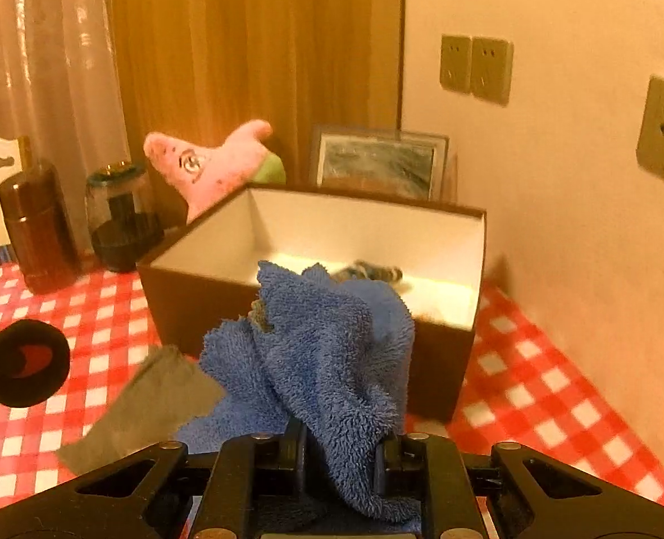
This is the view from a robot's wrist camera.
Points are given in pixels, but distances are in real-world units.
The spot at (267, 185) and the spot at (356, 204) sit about 5.3 inches from each other.
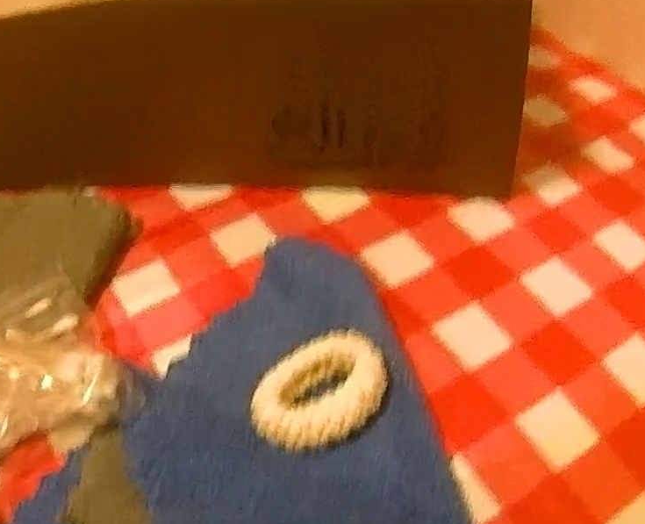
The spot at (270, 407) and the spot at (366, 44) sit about 6.5 inches from each other.
